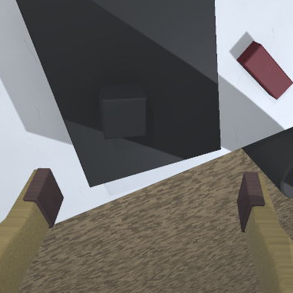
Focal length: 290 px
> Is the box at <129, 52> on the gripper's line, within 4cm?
Yes
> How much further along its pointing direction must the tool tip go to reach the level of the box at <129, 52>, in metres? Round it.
0.12
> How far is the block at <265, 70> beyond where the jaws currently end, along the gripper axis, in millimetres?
200
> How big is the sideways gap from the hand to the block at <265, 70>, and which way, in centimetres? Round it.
11 right
